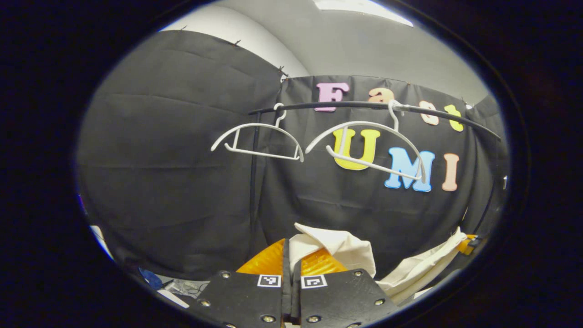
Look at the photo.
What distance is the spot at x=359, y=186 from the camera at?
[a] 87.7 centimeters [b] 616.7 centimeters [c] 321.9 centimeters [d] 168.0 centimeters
a
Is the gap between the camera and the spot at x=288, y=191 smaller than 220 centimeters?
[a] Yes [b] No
a
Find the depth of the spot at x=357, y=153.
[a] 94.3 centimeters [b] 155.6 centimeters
a
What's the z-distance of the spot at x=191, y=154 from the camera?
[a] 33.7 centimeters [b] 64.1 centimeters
b
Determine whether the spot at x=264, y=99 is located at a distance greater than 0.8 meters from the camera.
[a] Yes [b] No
a
